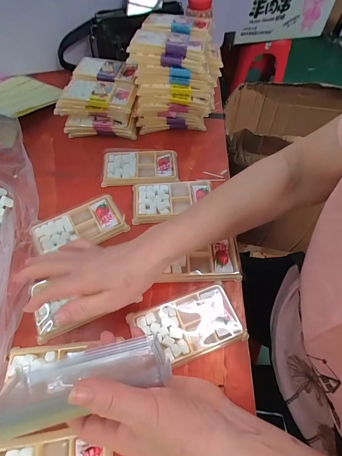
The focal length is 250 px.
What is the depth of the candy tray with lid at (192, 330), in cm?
32.7
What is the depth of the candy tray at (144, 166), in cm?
46.5
